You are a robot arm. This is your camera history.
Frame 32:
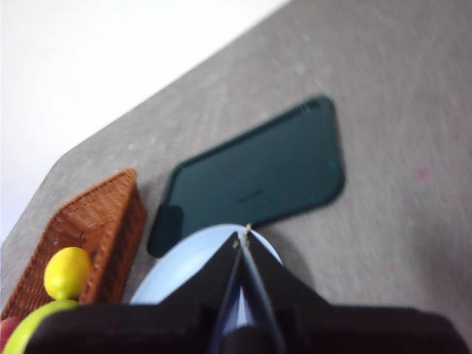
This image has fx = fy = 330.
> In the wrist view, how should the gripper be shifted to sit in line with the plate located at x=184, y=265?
6.2 cm left / 14.9 cm down
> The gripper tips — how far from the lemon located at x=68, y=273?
approximately 36.9 cm
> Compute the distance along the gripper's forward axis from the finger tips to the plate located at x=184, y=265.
approximately 19.7 cm
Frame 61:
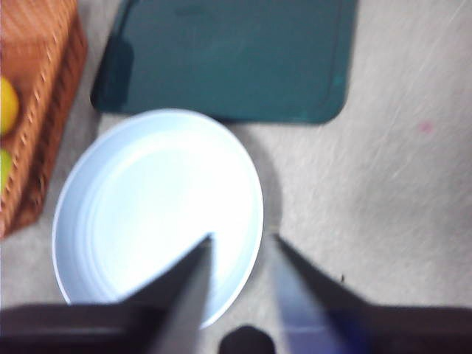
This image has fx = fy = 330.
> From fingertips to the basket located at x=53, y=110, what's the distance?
approximately 29.9 cm
